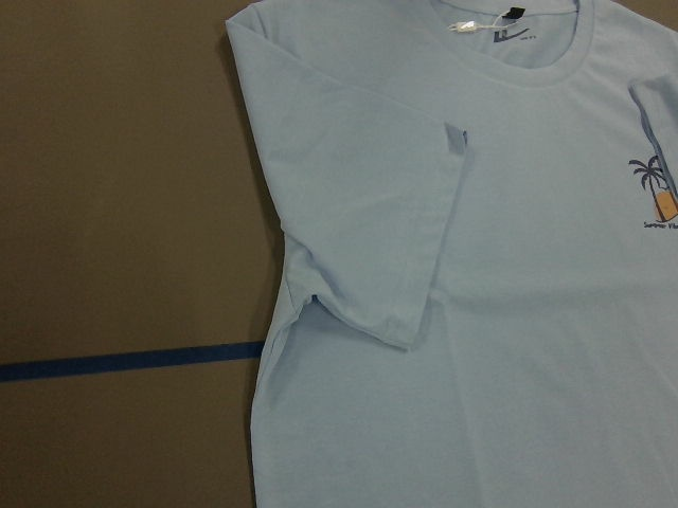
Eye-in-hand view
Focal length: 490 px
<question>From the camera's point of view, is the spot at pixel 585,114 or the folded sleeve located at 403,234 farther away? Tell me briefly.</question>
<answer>The spot at pixel 585,114 is deeper.</answer>
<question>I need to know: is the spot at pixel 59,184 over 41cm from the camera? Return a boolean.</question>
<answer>false</answer>
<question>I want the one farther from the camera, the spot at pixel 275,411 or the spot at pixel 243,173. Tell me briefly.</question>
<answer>The spot at pixel 243,173 is farther.</answer>
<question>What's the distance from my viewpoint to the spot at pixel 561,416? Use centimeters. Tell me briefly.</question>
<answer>Depth: 33.9cm.</answer>
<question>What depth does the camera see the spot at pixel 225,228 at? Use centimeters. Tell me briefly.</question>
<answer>About 32.6cm from the camera.</answer>
